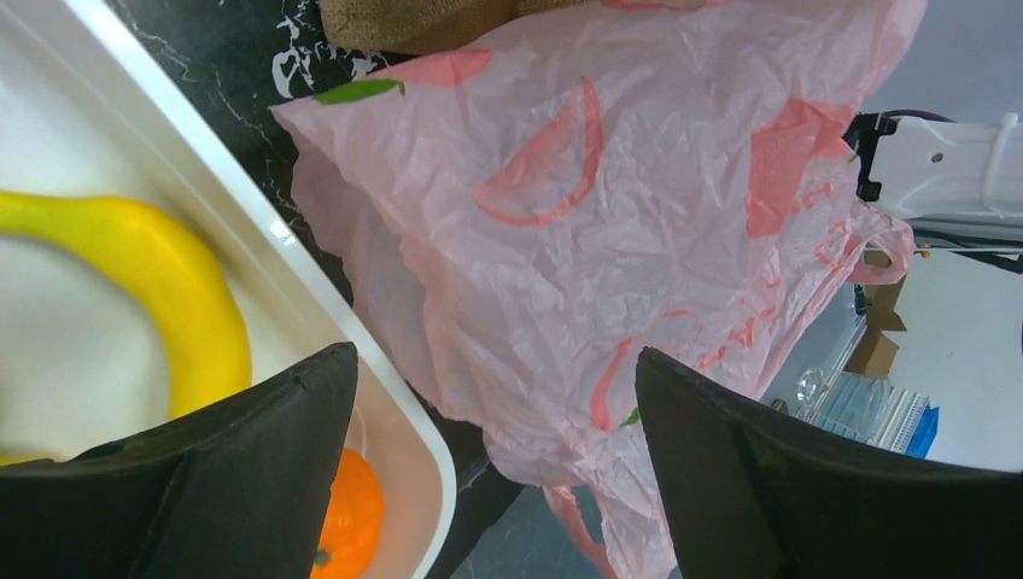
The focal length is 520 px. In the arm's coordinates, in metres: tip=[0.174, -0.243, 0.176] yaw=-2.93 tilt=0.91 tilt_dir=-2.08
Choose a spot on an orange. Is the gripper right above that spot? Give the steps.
Orange: pixel (350, 519)
Spot straight below the gripper: (376, 306)
Offset right in the image: about -0.009 m
Offset up in the image: about -0.103 m
Image right, in the arm's axes = (cos(yaw), sin(yaw)) = (cos(-2.93), sin(-2.93)) = (-0.978, -0.210)
Image up, in the arm's axes = (-sin(yaw), cos(yaw)) = (0.210, -0.978)
Move = offset right * image right + offset up * image up = -0.009 * (-0.978, -0.210) + (-0.103) * (0.210, -0.978) = (-0.013, 0.103) m
New position = tip + move = (0.174, -0.243) + (-0.013, 0.103) = (0.161, -0.140) m
Distance to move = sqrt((-0.013)^2 + 0.103^2) = 0.104 m
Lined up (within 0.02 m)? 0.104 >= 0.02, so no
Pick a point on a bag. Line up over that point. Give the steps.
Bag: pixel (579, 217)
Spot straight below the gripper: (376, 306)
Offset right in the image: about 0.043 m
Offset up in the image: about 0.036 m
Image right, in the arm's axes = (cos(yaw), sin(yaw)) = (cos(-2.93), sin(-2.93)) = (-0.978, -0.210)
Image up, in the arm's axes = (-sin(yaw), cos(yaw)) = (0.210, -0.978)
Move = offset right * image right + offset up * image up = 0.043 * (-0.978, -0.210) + 0.036 * (0.210, -0.978) = (-0.034, -0.044) m
New position = tip + move = (0.174, -0.243) + (-0.034, -0.044) = (0.140, -0.287) m
Distance to move = sqrt((-0.034)^2 + (-0.044)^2) = 0.056 m
Lined up to begin with (within 0.02 m)? 0.056 >= 0.02, so no
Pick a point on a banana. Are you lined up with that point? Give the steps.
Banana: pixel (169, 290)
Spot straight below the gripper: (376, 306)
Offset right in the image: about -0.061 m
Offset up in the image: about 0.005 m
Image right, in the arm's axes = (cos(yaw), sin(yaw)) = (cos(-2.93), sin(-2.93)) = (-0.978, -0.210)
Image up, in the arm's axes = (-sin(yaw), cos(yaw)) = (0.210, -0.978)
Move = offset right * image right + offset up * image up = -0.061 * (-0.978, -0.210) + 0.005 * (0.210, -0.978) = (0.061, 0.008) m
New position = tip + move = (0.174, -0.243) + (0.061, 0.008) = (0.235, -0.235) m
Distance to move = sqrt(0.061^2 + 0.008^2) = 0.062 m
Lined up (within 0.02 m)? 0.062 >= 0.02, so no
